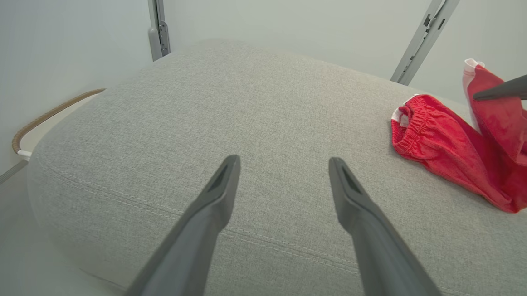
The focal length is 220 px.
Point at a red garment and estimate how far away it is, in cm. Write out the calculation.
Location: (500, 162)
Opposite edges: (460, 185), (506, 98)
Span in pixels = √((506 - 460)² + (185 - 98)²) = 98 px
Real span ≈ 10.8 cm
Depth = focal length × real span / span in pixels = 220 × 10.8 / 98 = 24.2 cm
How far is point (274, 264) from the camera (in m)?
0.22
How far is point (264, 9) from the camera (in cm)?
81.3
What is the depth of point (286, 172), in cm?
25.3
